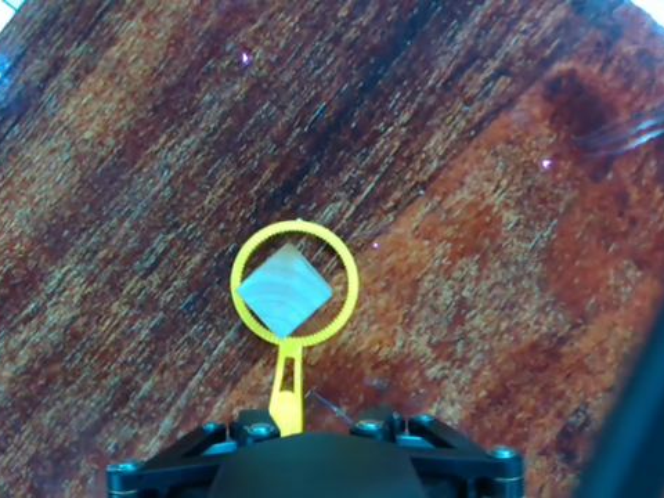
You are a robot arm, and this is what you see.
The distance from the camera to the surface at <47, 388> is 30 cm.
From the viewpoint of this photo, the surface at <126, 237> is 30 cm away.
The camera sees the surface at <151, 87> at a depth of 30 cm.
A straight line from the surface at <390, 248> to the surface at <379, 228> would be 1 cm long.
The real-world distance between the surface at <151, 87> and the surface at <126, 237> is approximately 7 cm.
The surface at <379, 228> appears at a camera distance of 30 cm.
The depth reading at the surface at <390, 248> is 30 cm.
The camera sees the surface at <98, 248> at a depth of 30 cm.
